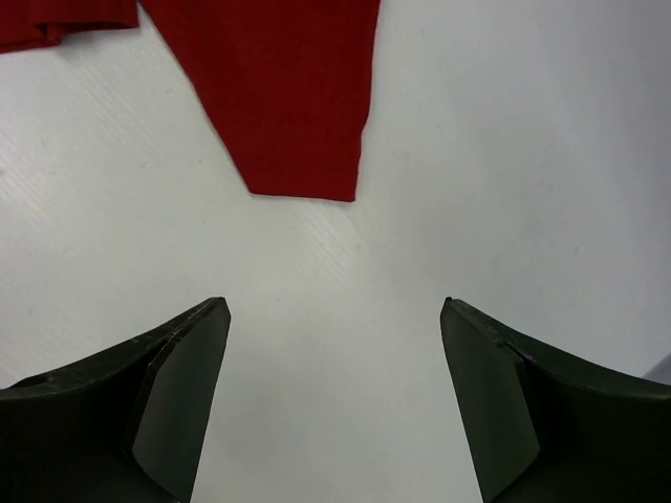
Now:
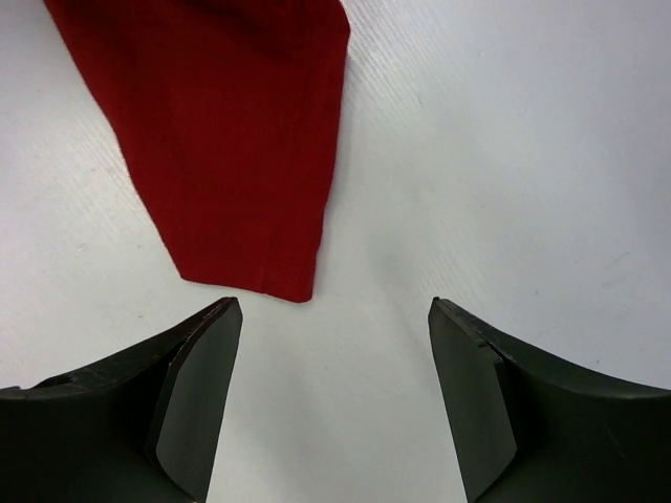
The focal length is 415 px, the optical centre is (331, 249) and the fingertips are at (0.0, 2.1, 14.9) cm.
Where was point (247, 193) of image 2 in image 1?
[302, 117]
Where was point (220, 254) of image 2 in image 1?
[281, 170]
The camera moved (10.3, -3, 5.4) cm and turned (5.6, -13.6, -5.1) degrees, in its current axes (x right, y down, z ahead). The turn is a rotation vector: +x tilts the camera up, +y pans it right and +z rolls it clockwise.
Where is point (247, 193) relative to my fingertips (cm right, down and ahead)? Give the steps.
Match in image 1: (302, 117)
Lens distortion: small
With the camera's turn undone = (302, 117) rotated by (-5.6, 13.6, 5.1) degrees = (411, 161)
Shift in x = 411 - 247 = 164 px
Pixels from centre = 411 - 331 = 80 px
Depth = (focal length * move right - pixels from centre * move ahead) / shift = (415 * 10.3 - 80 * 5.4) / 164 = (4274.5 - 432) / 164 = 3842.5 / 164 = 23.4 cm
Right of the camera = (x - centre x) * depth / focal length = (247 - 331) * 23.4 / 415 = -4.7 cm
Down from the camera = (y - centre y) * depth / focal length = (193 - 249) * 23.4 / 415 = -3.2 cm
Offset = (right, down, depth) - fingertips = (-4.7, -3.2, 23.4) - (0.0, 2.1, 14.9) = (-4.7, -5.3, 8.5) cm
Would the fingertips close on that exact spot? no
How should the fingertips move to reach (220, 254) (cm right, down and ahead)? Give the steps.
Match in image 1: (281, 170)
Lens distortion: small
With the camera's turn undone = (281, 170) rotated by (-5.6, 13.6, 5.1) degrees = (385, 212)
Shift in x = 385 - 220 = 165 px
Pixels from centre = 385 - 331 = 54 px
Depth = (focal length * move right - pixels from centre * move ahead) / shift = (415 * 10.3 - 54 * 5.4) / 165 = (4274.5 - 291.6) / 165 = 3982.9 / 165 = 24.1 cm
Right of the camera = (x - centre x) * depth / focal length = (220 - 331) * 24.1 / 415 = -6.4 cm
Down from the camera = (y - centre y) * depth / focal length = (254 - 249) * 24.1 / 415 = 0.3 cm
Offset = (right, down, depth) - fingertips = (-6.4, 0.3, 24.1) - (0.0, 2.1, 14.9) = (-6.4, -1.8, 9.2) cm
Would the fingertips close on that exact spot? no
